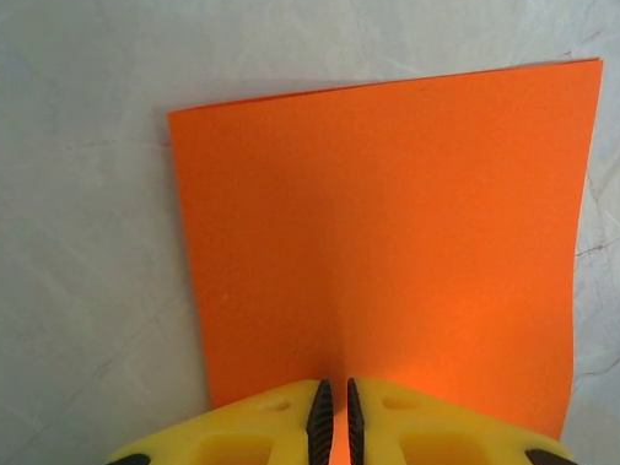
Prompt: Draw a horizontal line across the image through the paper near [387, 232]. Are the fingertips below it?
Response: Yes.

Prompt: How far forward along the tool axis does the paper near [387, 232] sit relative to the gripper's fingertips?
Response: 1.0 centimeters.

